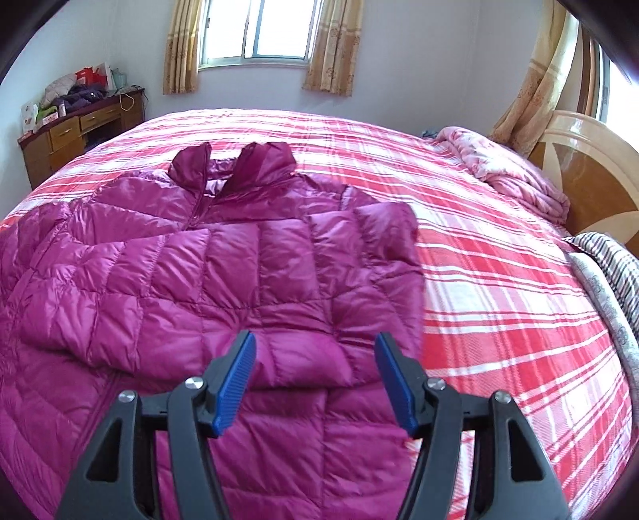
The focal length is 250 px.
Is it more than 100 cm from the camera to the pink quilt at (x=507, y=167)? Nope
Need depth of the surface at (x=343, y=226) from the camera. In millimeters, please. About 212 mm
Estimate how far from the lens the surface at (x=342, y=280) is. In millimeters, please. About 178 mm
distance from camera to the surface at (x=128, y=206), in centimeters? About 21.9 cm
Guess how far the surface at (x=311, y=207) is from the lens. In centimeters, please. About 25.0 cm
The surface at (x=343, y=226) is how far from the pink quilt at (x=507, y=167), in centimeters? About 78.2 cm
